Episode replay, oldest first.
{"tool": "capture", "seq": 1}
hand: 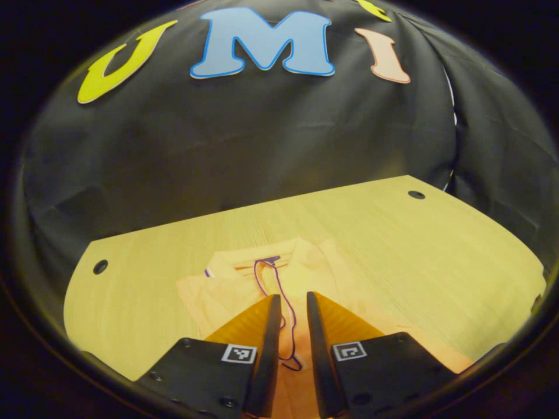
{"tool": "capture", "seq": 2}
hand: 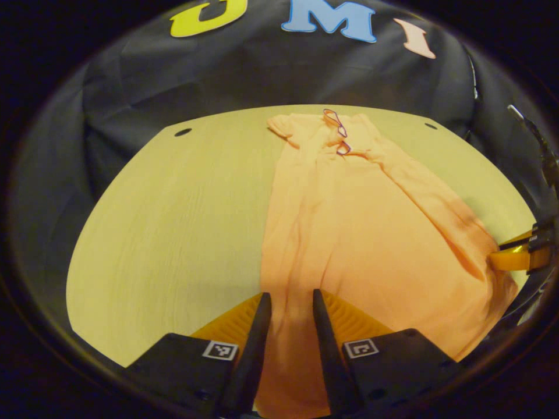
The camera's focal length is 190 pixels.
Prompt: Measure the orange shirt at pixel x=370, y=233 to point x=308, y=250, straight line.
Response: About 7.5 centimeters.

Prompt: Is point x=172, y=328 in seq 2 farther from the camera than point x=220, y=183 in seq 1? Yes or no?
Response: No.

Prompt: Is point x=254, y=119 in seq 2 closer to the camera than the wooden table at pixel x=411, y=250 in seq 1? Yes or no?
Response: No.

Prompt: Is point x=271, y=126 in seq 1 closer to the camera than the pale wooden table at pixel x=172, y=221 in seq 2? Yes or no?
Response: No.

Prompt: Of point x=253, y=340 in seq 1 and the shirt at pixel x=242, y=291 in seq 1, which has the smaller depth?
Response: Point x=253, y=340 in seq 1.

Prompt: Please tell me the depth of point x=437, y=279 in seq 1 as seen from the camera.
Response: About 18.7 centimeters.

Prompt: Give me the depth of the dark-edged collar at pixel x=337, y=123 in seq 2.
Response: About 33.9 centimeters.

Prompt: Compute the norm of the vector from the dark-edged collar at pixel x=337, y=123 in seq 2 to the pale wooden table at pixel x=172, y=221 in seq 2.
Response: About 36.4 centimeters.

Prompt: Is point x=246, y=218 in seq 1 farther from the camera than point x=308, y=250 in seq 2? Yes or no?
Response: Yes.

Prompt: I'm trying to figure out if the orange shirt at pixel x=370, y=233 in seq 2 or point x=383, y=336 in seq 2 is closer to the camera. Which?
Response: Point x=383, y=336 in seq 2.

